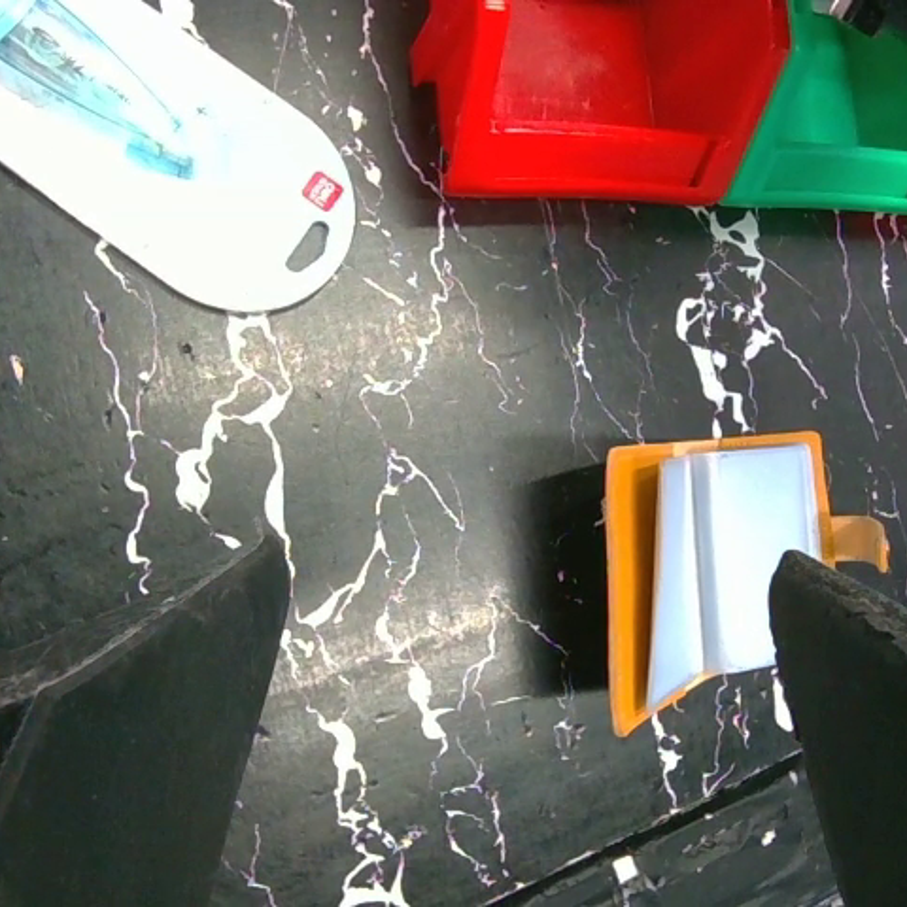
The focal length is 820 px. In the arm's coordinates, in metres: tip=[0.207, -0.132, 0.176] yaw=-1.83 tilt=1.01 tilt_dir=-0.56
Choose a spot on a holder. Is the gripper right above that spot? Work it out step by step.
Holder: at (630, 605)
Going straight down, the gripper lands at: (336, 538)
Error right in the picture: about 0.096 m
Error up in the picture: about -0.024 m
Picture right, in the arm's axes = (cos(yaw), sin(yaw)) = (cos(-1.83), sin(-1.83)) = (-0.256, -0.967)
Picture up, in the arm's axes = (-sin(yaw), cos(yaw)) = (0.967, -0.256)
Move = error right * picture right + error up * picture up = 0.096 * (-0.256, -0.967) + (-0.024) * (0.967, -0.256) = (-0.048, -0.087) m
Goal = tip + move = (0.207, -0.132) + (-0.048, -0.087) = (0.159, -0.219) m
Distance to move = sqrt((-0.048)^2 + (-0.087)^2) = 0.099 m
Lined up (within 0.02 m)? 0.099 >= 0.02, so no
